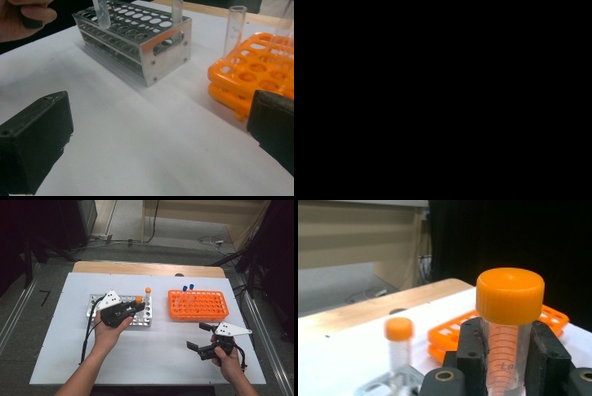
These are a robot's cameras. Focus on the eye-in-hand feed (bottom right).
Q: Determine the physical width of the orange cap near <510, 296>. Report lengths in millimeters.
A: about 23 mm
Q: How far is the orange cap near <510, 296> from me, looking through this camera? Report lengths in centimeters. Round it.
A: about 8 cm
